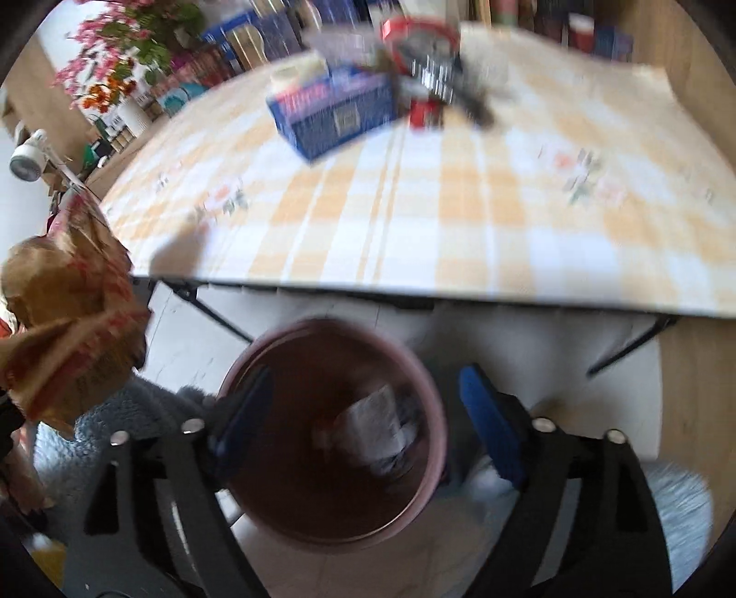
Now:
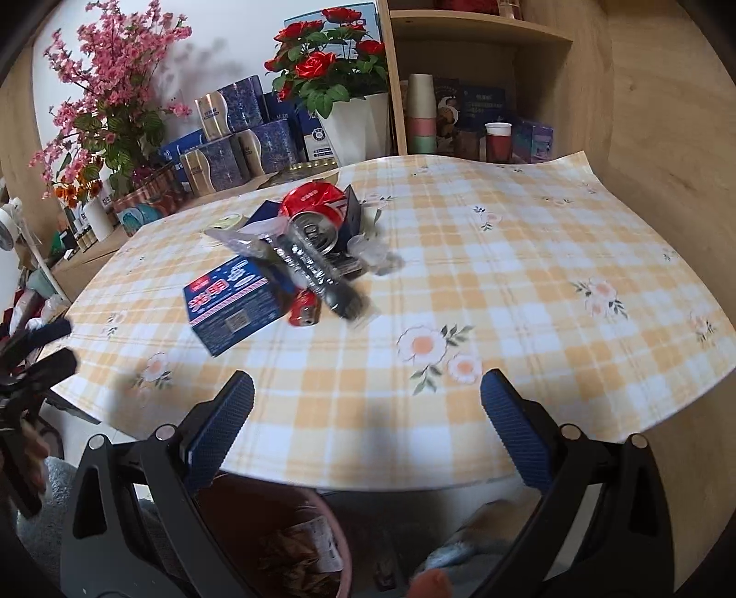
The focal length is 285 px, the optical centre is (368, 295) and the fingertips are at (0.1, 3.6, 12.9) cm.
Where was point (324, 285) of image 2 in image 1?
[454, 89]
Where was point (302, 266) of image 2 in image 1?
[426, 67]
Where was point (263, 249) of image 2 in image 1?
[373, 54]
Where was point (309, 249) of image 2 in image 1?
[432, 56]
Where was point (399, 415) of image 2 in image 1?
[562, 219]
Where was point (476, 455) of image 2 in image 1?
[640, 276]
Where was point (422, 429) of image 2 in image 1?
[588, 240]
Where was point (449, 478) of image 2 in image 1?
[621, 295]
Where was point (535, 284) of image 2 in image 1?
[645, 149]
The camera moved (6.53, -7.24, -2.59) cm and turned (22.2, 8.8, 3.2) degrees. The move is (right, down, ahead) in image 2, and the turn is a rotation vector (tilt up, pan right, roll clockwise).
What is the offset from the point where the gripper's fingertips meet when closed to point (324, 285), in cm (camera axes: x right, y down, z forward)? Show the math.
Match in image 1: (454, 89)
Lens distortion: too large to triangulate
Estimated depth ~ 24.4 cm
Right of the camera = (x - centre x) * depth / focal length = (324 - 368) * 24.4 / 285 = -3.8 cm
Down from the camera = (y - centre y) * depth / focal length = (285 - 295) * 24.4 / 285 = -0.9 cm
Offset = (right, down, depth) - fingertips = (-3.8, -0.9, 24.4) - (0.1, 3.6, 12.9) = (-3.9, -4.5, 11.5) cm
Between the fingers? no
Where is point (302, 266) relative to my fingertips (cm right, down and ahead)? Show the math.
Match in image 1: (426, 67)
Lens distortion: too large to triangulate
Estimated depth ~ 24.9 cm
Right of the camera = (x - centre x) * depth / focal length = (302 - 368) * 24.9 / 285 = -5.8 cm
Down from the camera = (y - centre y) * depth / focal length = (266 - 295) * 24.9 / 285 = -2.5 cm
Offset = (right, down, depth) - fingertips = (-5.8, -2.5, 24.9) - (0.1, 3.6, 12.9) = (-5.9, -6.1, 12.0) cm
Between the fingers? no
